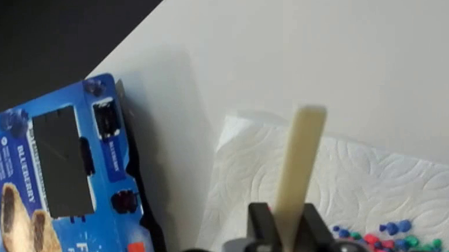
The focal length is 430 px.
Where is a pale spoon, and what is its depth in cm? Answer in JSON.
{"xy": [299, 158], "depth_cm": 14.6}
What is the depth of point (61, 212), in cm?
34.8
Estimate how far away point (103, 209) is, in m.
0.331
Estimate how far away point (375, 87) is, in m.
0.280
